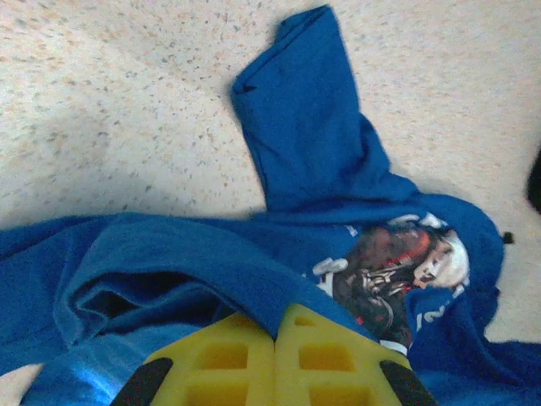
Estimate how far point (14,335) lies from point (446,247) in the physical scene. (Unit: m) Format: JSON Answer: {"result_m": 0.347}
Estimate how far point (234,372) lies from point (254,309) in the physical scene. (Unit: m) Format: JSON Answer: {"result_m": 0.019}
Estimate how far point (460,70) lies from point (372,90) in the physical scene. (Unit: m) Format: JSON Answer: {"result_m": 0.133}
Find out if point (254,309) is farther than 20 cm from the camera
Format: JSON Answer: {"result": false}
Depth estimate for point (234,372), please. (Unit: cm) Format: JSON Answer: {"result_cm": 5.9}
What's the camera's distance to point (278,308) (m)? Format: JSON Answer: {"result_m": 0.081}
